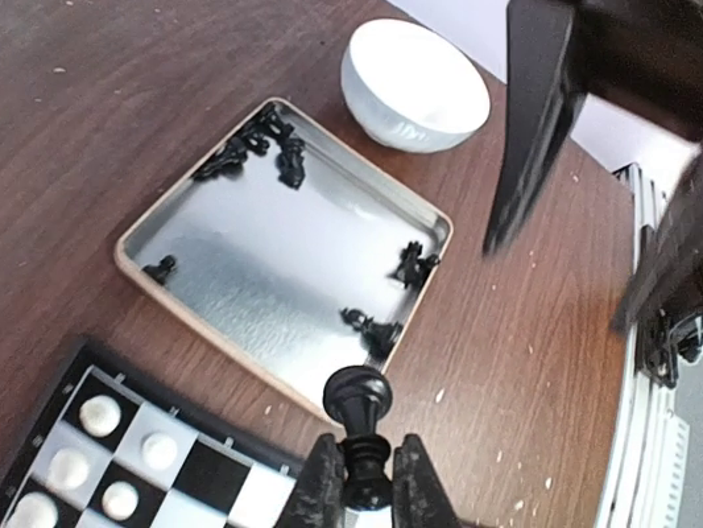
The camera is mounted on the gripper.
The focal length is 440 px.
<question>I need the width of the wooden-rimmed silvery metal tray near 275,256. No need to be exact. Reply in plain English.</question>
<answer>Side to side, the width of the wooden-rimmed silvery metal tray near 275,256 is about 17 cm.</answer>
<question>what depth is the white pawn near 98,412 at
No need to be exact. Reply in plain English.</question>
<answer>Along the camera's viewing axis, the white pawn near 98,412 is 17 cm out.</answer>
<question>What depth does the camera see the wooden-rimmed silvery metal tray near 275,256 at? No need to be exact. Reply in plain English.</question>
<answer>The wooden-rimmed silvery metal tray near 275,256 appears at a camera distance of 27 cm.</answer>
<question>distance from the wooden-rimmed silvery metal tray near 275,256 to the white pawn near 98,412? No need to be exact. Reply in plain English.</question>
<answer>A string stretched from the wooden-rimmed silvery metal tray near 275,256 to the white pawn near 98,412 would measure 14 cm.</answer>
